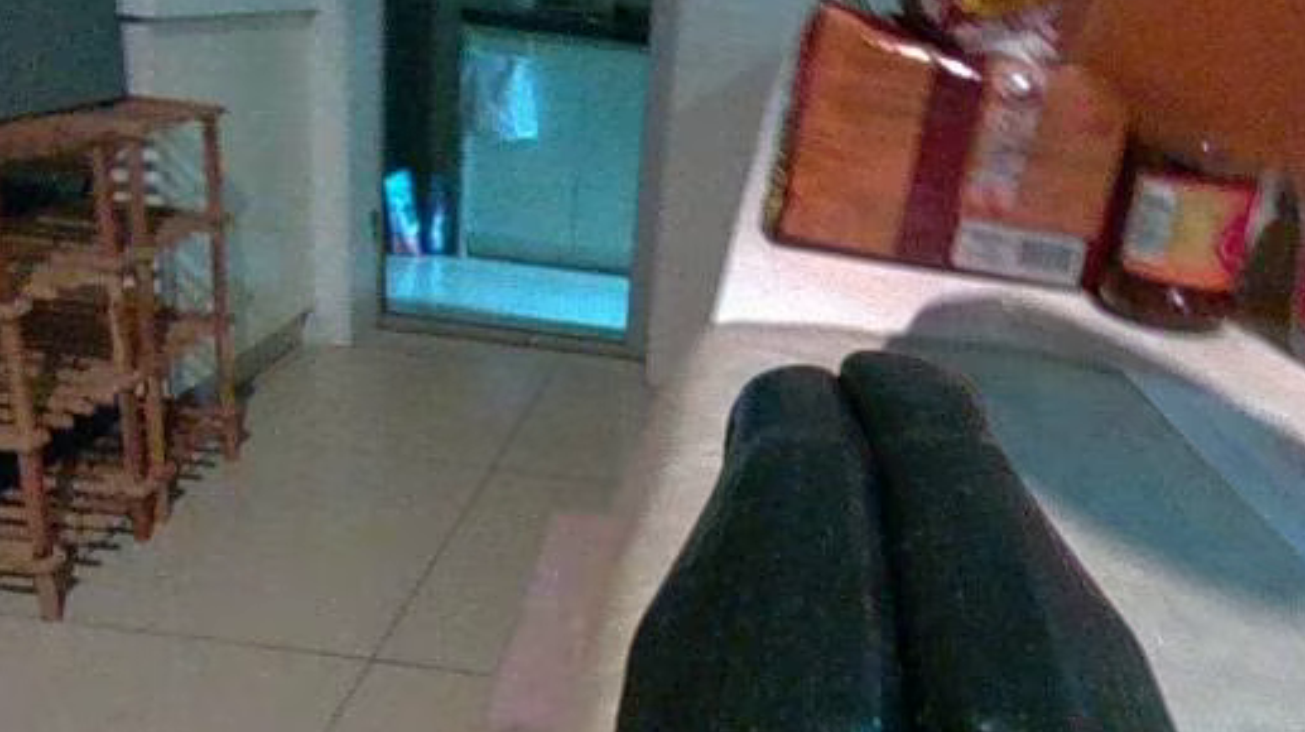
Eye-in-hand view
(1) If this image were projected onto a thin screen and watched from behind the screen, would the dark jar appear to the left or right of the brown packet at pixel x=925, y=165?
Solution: left
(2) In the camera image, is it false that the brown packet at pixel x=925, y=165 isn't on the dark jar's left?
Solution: yes
